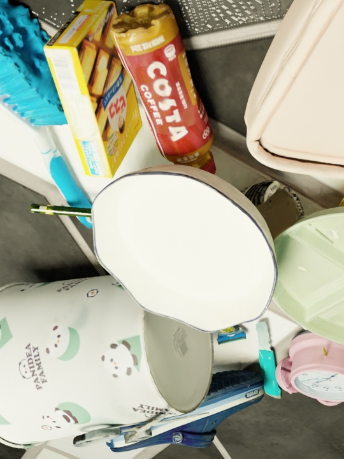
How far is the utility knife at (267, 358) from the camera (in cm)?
89.0
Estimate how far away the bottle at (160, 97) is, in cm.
55.3
